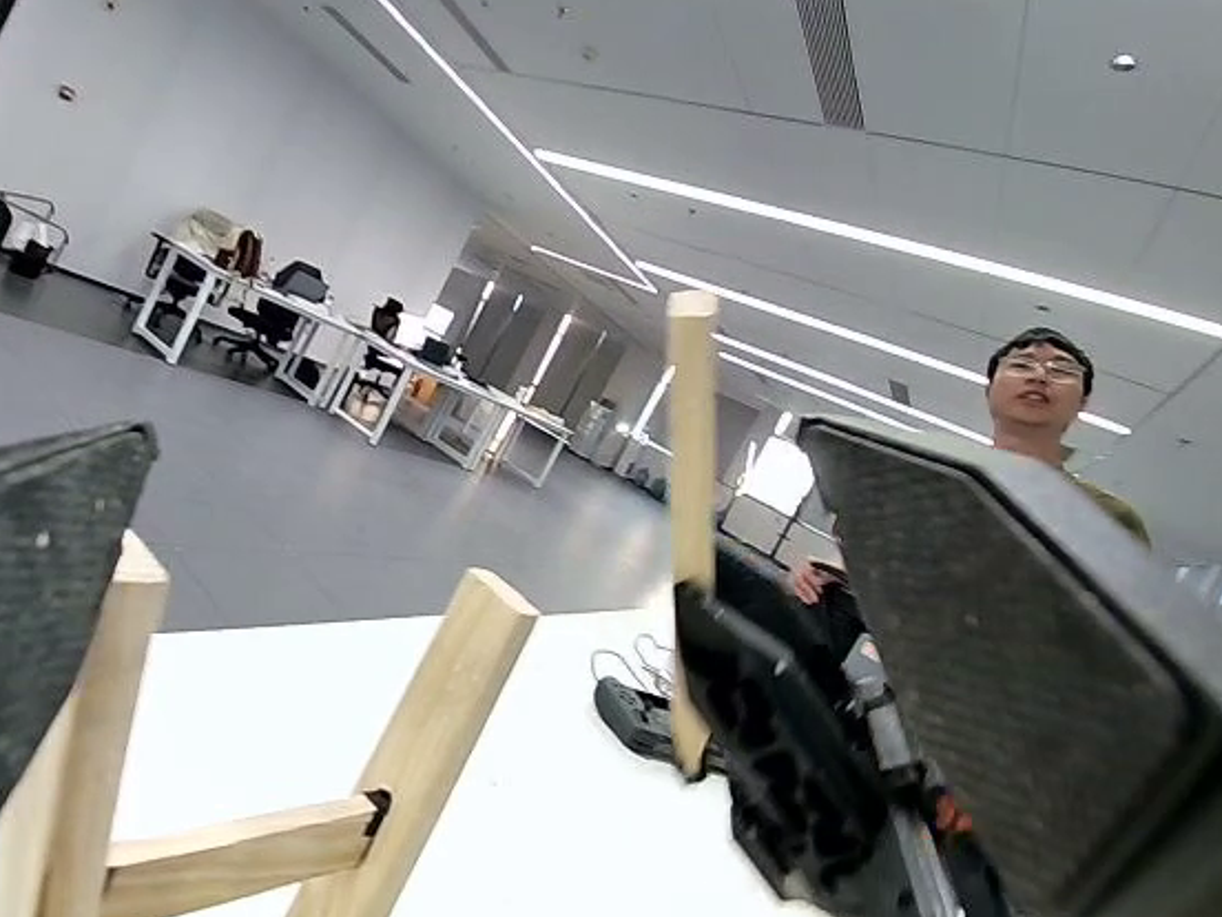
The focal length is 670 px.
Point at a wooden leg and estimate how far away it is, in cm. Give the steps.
Position in the image: (488, 619)
Edges: (378, 745), (453, 784)
Span in pixels = √((453 - 378)² + (784 - 745)²) = 85 px
Real span ≈ 3.0 cm
Distance from the camera = focal length × real span / span in pixels = 670 × 3.0 / 85 = 23.6 cm
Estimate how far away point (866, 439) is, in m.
0.081
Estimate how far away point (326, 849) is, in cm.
21.6
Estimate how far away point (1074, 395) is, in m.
1.142
